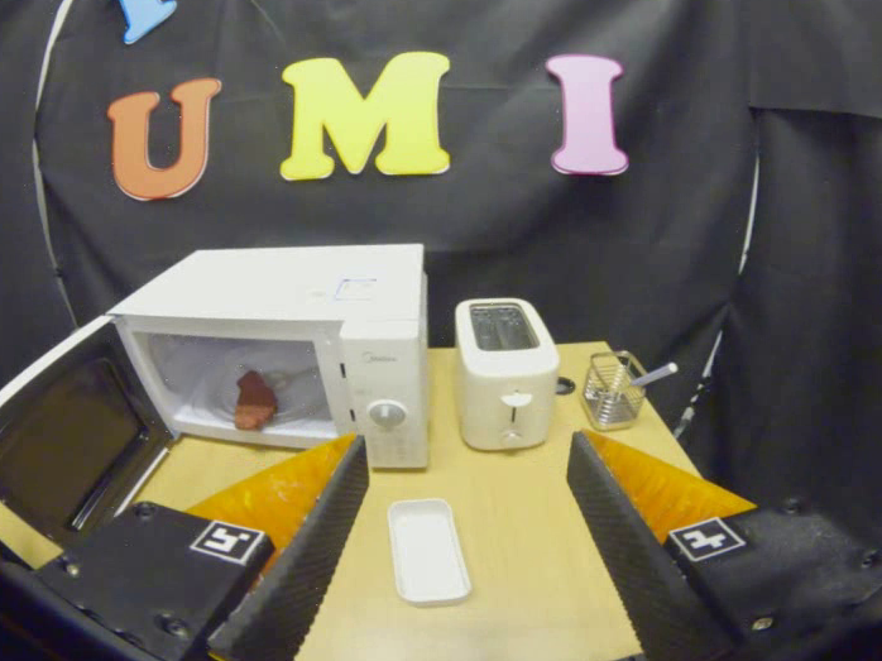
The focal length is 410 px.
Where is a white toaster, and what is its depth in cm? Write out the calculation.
Location: (504, 375)
Edges: (457, 375), (557, 374)
Size in pixels = sqrt((557 - 457)^2 + (375 - 374)^2) = 100 px
Physical size ≈ 12.5 cm
Distance = focal length * physical size / size in pixels = 410 * 12.5 / 100 = 51.2 cm
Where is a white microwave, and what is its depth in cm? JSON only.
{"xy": [296, 306], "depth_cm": 42.8}
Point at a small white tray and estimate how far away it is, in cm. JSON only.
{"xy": [427, 551], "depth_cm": 35.0}
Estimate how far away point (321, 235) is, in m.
0.819
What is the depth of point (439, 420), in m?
0.588
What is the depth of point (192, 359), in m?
0.537
